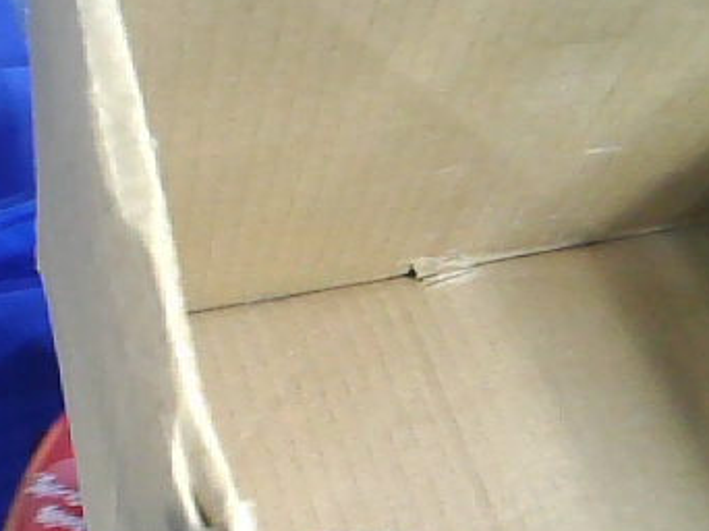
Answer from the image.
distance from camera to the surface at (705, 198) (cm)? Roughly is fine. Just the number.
42
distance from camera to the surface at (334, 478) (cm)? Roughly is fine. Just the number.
34
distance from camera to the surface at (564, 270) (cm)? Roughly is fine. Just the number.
41
